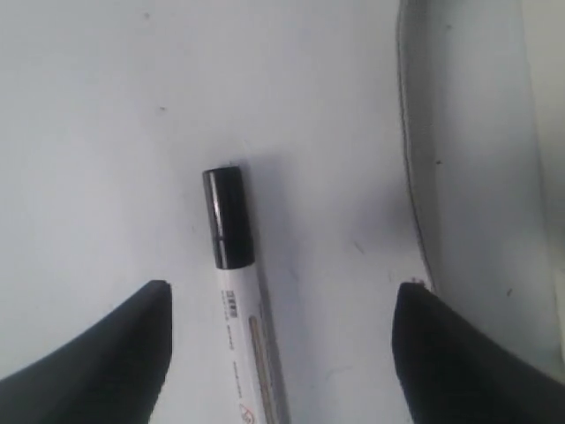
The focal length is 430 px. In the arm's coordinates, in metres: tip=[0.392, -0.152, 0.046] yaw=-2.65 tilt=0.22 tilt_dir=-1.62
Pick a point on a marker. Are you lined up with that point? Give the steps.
Marker: at (239, 291)
Where the gripper would land: (271, 255)
Offset right in the picture ≈ -0.012 m
Offset up in the picture ≈ -0.010 m
Picture right, in the arm's axes = (cos(yaw), sin(yaw)) = (cos(-2.65), sin(-2.65)) = (-0.882, -0.472)
Picture up, in the arm's axes = (-sin(yaw), cos(yaw)) = (0.472, -0.882)
Move = offset right × picture right + offset up × picture up = -0.012 × (-0.882, -0.472) + (-0.010) × (0.472, -0.882) = (0.006, 0.014) m
Goal = tip + move = (0.392, -0.152) + (0.006, 0.014) = (0.398, -0.138) m
Length of the move = √(0.006² + 0.014²) = 0.015 m
Lined up (within 0.02 m)? 0.015 < 0.02, so yes
